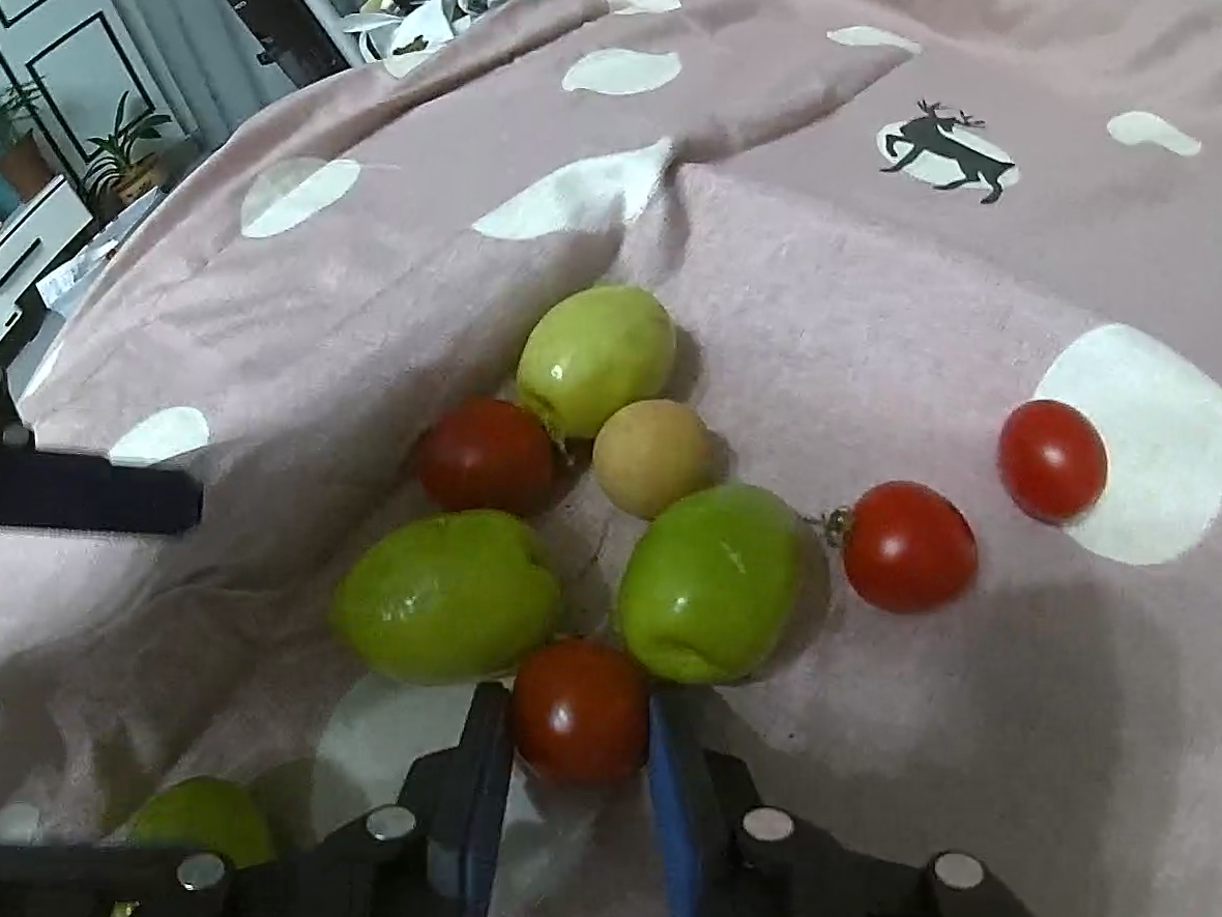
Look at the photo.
Planning a pinch grasp on the green round fruit at (710,584): how wide is it? In centimeters, please. Return JSON.
=> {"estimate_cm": 3.0}
How far back from the lens is the green oval fruit at (452,599)? In centimeters, please. Return JSON.
=> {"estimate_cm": 11.2}
what depth is the red cherry tomato at (1055,463) at
In centimeters, please. Return JSON.
=> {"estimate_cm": 11.1}
